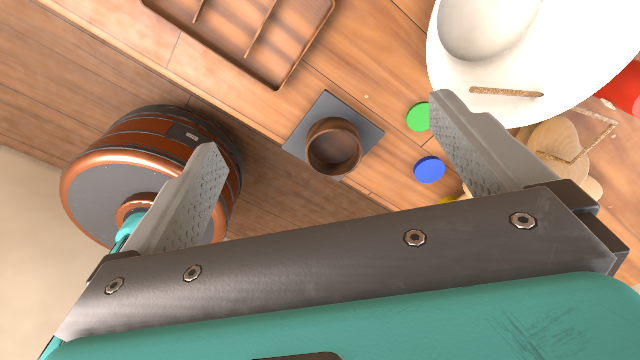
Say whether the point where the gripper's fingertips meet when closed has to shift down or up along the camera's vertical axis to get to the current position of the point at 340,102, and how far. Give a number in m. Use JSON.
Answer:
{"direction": "up", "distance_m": 0.108}

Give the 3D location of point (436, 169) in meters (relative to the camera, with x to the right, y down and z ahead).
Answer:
(0.233, -0.021, 0.572)

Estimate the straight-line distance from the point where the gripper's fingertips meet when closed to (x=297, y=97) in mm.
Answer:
361

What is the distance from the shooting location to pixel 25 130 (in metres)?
1.335

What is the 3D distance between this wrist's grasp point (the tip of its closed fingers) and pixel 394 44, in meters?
0.362

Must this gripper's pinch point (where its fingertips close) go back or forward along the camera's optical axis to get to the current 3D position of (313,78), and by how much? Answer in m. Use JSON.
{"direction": "forward", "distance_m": 0.320}

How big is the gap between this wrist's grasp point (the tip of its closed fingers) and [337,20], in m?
0.342

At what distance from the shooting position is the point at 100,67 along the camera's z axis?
1.165 meters

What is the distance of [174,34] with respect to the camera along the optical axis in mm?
429

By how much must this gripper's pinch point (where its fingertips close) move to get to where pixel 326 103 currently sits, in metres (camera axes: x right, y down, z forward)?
(0.011, -0.106, 0.336)

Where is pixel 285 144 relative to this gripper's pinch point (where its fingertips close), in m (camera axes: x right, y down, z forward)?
(-0.065, -0.043, 0.385)

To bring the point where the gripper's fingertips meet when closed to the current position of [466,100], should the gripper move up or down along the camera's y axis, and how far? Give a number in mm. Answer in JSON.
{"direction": "up", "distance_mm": 87}

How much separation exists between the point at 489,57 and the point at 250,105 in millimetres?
395

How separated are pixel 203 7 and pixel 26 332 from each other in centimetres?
133.8

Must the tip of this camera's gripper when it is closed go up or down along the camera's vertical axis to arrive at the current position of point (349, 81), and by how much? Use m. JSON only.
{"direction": "up", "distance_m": 0.139}

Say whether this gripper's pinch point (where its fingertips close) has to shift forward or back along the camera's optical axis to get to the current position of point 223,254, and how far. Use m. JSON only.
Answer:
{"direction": "back", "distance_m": 0.082}

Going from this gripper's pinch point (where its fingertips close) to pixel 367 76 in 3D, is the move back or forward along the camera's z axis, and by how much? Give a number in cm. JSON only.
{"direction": "forward", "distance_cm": 31.9}

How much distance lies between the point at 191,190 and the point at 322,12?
0.382m

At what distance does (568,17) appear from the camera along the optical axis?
38.0cm

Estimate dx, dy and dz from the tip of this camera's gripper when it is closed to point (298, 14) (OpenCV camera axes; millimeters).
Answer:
(-31, -214, 261)
